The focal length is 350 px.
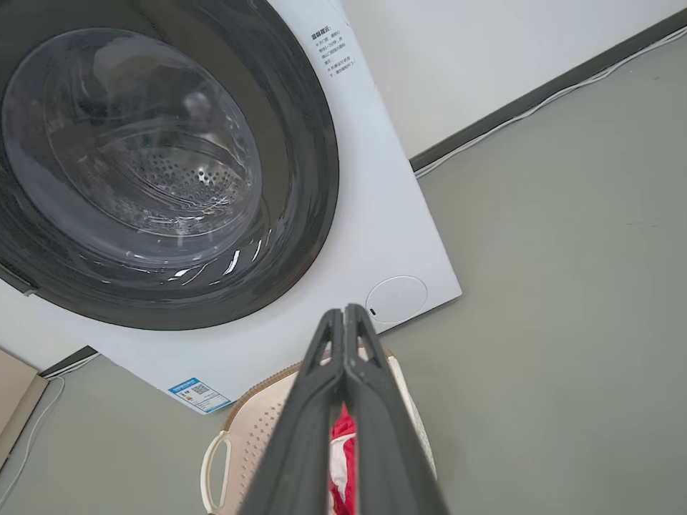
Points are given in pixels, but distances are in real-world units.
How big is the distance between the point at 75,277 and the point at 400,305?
21.02 inches

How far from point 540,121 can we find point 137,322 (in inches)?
43.63

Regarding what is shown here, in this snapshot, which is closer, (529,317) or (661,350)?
(661,350)

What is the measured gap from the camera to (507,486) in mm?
415

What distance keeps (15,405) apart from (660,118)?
7.220 feet

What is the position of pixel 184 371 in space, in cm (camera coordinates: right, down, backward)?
(-31.8, 22.9, -68.8)

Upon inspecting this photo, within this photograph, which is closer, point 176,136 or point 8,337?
point 176,136

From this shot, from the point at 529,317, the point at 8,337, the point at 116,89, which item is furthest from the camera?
the point at 8,337

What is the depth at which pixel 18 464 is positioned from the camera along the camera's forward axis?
109.4 cm

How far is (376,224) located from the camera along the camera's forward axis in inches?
22.35

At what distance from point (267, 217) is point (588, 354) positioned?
19.55 inches

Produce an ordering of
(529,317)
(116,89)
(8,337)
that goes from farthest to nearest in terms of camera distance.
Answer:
(8,337)
(529,317)
(116,89)

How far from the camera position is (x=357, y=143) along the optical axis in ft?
1.614

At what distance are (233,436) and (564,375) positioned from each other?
503 millimetres

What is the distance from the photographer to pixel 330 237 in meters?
0.563

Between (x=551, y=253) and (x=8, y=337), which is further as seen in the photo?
(x=8, y=337)

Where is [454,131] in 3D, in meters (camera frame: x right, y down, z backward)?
(0.347, -0.391, -1.136)

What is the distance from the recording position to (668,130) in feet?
2.372

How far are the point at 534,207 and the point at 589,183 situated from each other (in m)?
0.112

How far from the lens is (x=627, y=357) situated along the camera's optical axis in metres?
0.455

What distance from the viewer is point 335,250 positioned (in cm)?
57.9

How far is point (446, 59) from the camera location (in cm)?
103.5

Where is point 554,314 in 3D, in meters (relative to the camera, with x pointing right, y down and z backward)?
(0.337, 0.091, -0.556)
